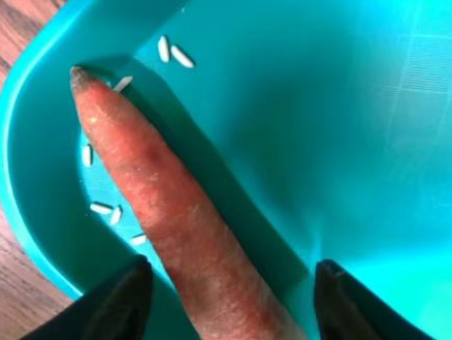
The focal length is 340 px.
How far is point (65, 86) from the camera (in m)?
0.08
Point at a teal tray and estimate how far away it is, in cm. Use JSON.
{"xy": [358, 121], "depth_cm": 8.9}
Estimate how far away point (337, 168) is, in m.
0.09
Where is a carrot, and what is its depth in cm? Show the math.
Pixel: (234, 308)
Edge pixels: (146, 234), (205, 192)
Apparent span = √((205 − 146)² + (234 − 192)²) = 72 px
True span ≈ 1.8 cm
Distance from the camera = focal length × true span / apparent span = 340 × 1.8 / 72 = 8.5 cm
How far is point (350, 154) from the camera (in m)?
0.09
